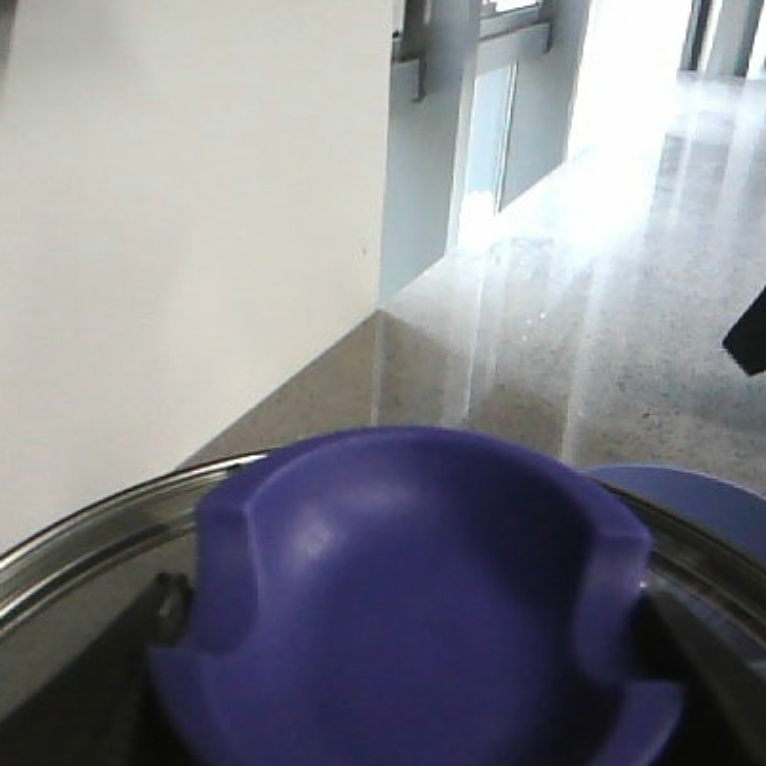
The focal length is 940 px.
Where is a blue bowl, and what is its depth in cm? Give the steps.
Pixel: (403, 667)
Opposite edges: (199, 575), (676, 723)
Span in the image = √((676 − 199)² + (723 − 575)²) = 499 px
Physical span ≈ 5.5 cm
Depth = focal length × physical span ÷ span in the image = 940 × 5.5 ÷ 499 = 10.4 cm
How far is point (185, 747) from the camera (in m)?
0.091
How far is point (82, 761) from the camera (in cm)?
9.2
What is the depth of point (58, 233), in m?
0.450
